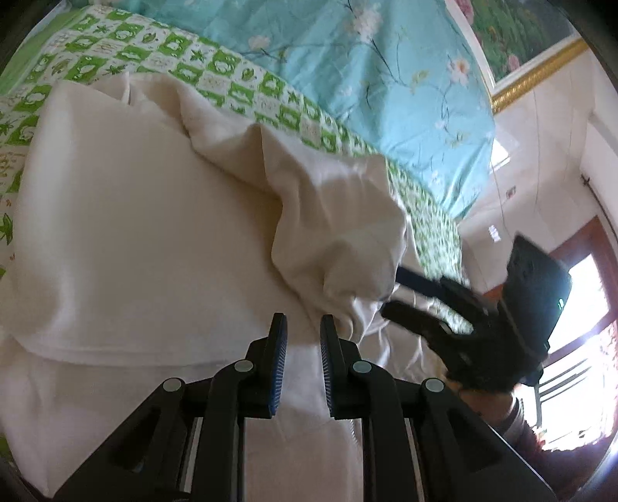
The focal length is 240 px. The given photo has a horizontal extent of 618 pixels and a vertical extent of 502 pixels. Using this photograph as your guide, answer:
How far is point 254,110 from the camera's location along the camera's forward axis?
244 millimetres

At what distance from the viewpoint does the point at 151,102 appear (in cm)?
14.4

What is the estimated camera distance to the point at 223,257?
6.02 inches

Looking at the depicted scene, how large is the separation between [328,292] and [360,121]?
1.226 ft

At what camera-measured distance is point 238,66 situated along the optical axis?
0.776ft

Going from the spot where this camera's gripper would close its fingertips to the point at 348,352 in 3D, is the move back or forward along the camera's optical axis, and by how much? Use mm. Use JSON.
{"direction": "back", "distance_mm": 40}

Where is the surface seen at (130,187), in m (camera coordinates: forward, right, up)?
(0.118, -0.110, 0.046)

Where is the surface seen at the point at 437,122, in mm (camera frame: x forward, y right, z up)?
(430, 315, 326)

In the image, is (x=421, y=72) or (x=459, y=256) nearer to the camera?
(x=421, y=72)

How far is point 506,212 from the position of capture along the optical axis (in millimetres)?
1325

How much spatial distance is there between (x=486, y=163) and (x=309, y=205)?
845 mm

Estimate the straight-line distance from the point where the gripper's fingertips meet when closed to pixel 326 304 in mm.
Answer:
40

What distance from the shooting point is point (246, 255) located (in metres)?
0.168

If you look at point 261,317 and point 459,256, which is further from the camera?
point 459,256

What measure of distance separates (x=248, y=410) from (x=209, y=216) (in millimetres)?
131

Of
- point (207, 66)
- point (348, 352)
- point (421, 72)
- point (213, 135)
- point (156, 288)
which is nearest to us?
point (348, 352)

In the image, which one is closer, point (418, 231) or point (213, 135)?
point (213, 135)

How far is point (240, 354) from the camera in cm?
13.2

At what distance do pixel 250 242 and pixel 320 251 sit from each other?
5.3 centimetres

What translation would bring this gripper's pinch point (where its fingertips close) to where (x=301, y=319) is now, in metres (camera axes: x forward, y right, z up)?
(0.048, -0.001, -0.011)

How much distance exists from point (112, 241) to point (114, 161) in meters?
0.060

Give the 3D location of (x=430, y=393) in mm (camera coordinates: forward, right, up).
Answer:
(62, 42, -44)

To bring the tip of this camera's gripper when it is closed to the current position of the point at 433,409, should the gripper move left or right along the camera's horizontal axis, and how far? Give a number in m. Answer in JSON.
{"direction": "right", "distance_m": 0.040}

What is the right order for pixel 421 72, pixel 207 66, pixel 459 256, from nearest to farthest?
pixel 207 66 < pixel 421 72 < pixel 459 256

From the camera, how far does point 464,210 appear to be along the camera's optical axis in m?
0.809

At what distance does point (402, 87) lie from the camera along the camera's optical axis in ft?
1.090

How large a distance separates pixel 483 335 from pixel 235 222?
0.205 m
